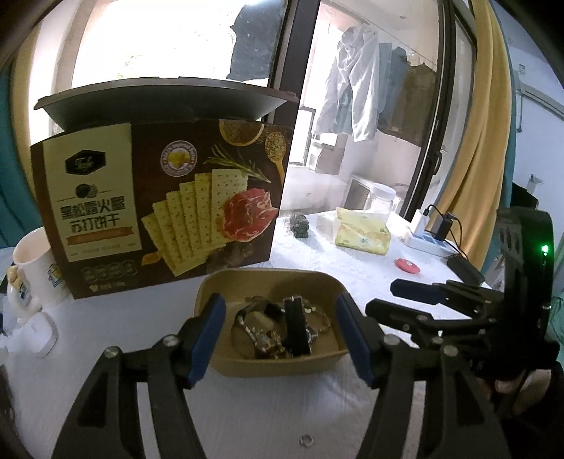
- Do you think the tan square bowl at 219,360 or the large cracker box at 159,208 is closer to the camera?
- It looks like the tan square bowl is nearer.
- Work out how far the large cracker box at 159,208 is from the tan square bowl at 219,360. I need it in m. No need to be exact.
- They're about 0.17 m apart.
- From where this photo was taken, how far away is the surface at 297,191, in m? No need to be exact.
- It's 2.24 m away.
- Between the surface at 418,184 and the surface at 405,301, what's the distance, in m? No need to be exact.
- Roughly 0.85 m.
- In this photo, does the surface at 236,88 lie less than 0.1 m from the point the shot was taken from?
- No.
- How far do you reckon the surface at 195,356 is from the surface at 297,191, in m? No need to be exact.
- Approximately 2.25 m.
